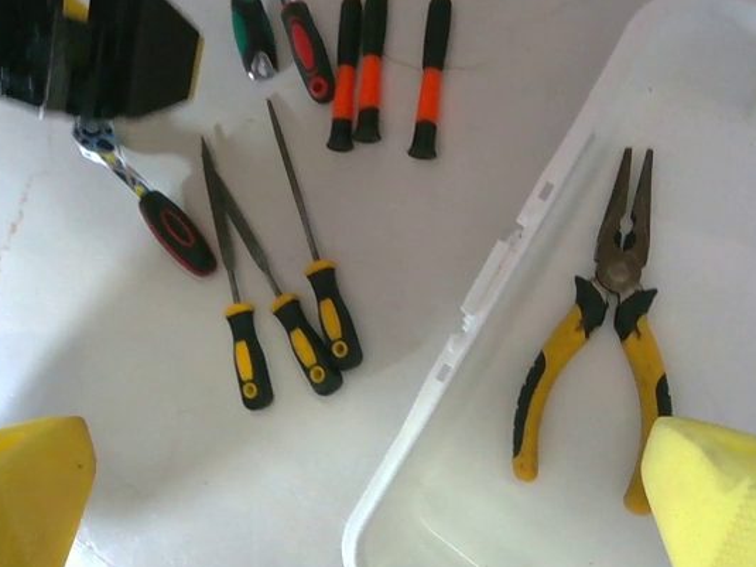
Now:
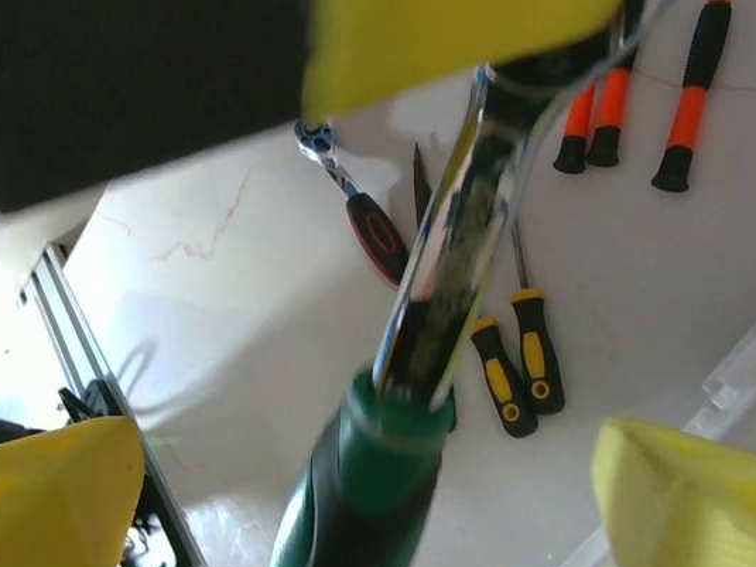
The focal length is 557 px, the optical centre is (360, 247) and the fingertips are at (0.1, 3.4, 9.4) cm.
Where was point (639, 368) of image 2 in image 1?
[416, 314]
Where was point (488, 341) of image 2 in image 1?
[290, 314]
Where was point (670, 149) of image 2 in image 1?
[419, 123]
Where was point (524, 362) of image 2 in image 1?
[323, 327]
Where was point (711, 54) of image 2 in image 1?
[440, 40]
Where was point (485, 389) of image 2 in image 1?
[293, 358]
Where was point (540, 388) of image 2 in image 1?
[339, 347]
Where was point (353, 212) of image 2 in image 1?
[147, 211]
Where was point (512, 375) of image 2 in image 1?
[314, 340]
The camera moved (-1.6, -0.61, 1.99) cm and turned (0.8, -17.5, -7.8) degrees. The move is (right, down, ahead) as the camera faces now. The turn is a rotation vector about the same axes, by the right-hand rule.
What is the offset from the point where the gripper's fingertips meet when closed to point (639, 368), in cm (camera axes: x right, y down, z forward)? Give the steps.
Same point in image 1: (416, 314)
Lens distortion: small
With the camera's turn undone = (416, 314) rotated by (-0.8, 17.5, 7.8) degrees = (587, 347)
Disparity in x = 587 - 639 = -52 px
Pixels from centre = 587 - 360 = 227 px
Depth = (focal length * move right - pixels from centre * move ahead) / disparity = (557 * (-1.6) - 227 * 1.99) / (-52) = (-891.2 - 451.73) / (-52) = -1342.93 / (-52) = 25.8 cm
Right of the camera = (x - centre x) * depth / focal length = (639 - 360) * 25.8 / 557 = 12.9 cm
Down from the camera = (y - centre y) * depth / focal length = (368 - 247) * 25.8 / 557 = 5.6 cm
From the fingertips = (right, down, depth) - fingertips = (12.9, 5.6, 25.8) - (0.1, 3.4, 9.4) = (12.8, 2.2, 16.4) cm
If I closed now, would that point be between the fingertips? no
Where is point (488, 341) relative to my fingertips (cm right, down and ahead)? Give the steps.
Same point in image 1: (290, 314)
Lens distortion: small
With the camera's turn undone = (290, 314) rotated by (-0.8, 17.5, 7.8) degrees = (452, 324)
Disparity in x = 452 - 488 = -36 px
Pixels from centre = 452 - 360 = 92 px
Depth = (focal length * move right - pixels from centre * move ahead) / disparity = (557 * (-1.6) - 92 * 1.99) / (-36) = (-891.2 - 183.08) / (-36) = -1074.28 / (-36) = 29.8 cm
Right of the camera = (x - centre x) * depth / focal length = (488 - 360) * 29.8 / 557 = 6.8 cm
Down from the camera = (y - centre y) * depth / focal length = (341 - 247) * 29.8 / 557 = 5.0 cm
From the fingertips = (right, down, depth) - fingertips = (6.8, 5.0, 29.8) - (0.1, 3.4, 9.4) = (6.7, 1.6, 20.4) cm
If I closed now, would that point be between the fingertips? no
